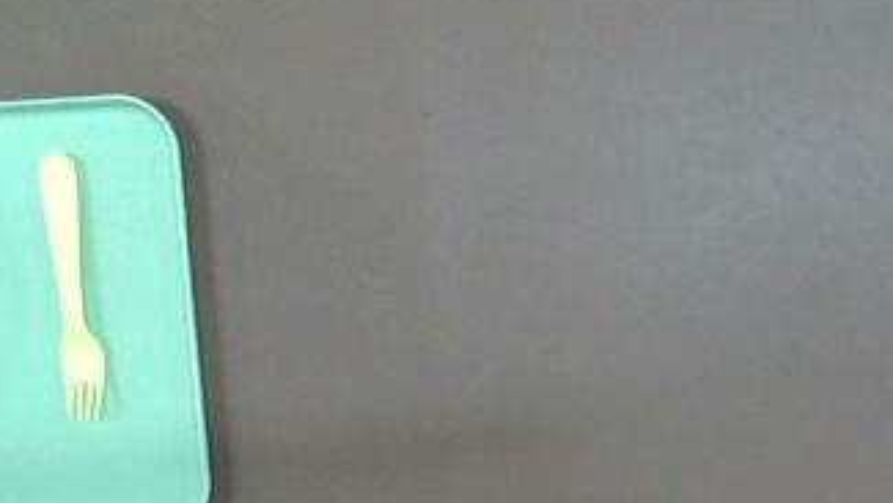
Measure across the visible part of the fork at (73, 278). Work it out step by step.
True size ≈ 15.9 cm
Edges: (58, 151), (90, 419)
Size in the image = √((90 − 58)² + (419 − 151)²) = 270 px
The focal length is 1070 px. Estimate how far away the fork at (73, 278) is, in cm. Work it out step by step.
Depth = focal length × true size ÷ size in the image = 1070 × 15.9 ÷ 270 = 63.0 cm
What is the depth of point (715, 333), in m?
0.64
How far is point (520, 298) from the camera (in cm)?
63.5
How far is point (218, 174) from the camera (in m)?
0.63
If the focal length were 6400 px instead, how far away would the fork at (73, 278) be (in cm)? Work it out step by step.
Depth = focal length × true size ÷ size in the image = 6400 × 15.9 ÷ 270 = 376.9 cm
